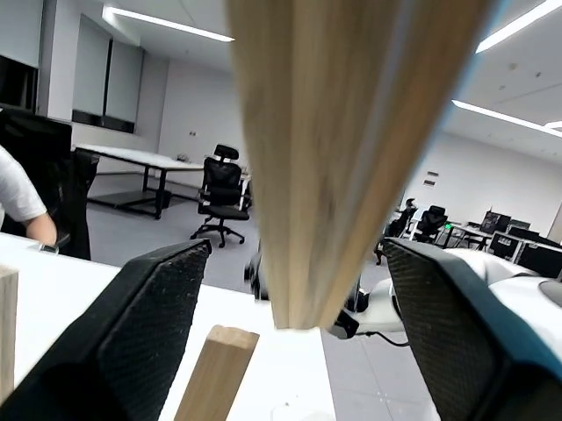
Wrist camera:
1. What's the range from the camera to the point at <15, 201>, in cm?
Depth: 85.9 cm.
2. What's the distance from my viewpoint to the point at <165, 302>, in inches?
2.8 in from the camera.
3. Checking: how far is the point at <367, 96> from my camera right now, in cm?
About 6.2 cm from the camera.
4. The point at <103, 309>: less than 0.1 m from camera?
yes
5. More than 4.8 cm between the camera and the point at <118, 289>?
yes
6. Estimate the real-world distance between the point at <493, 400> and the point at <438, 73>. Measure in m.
I get 0.066 m.
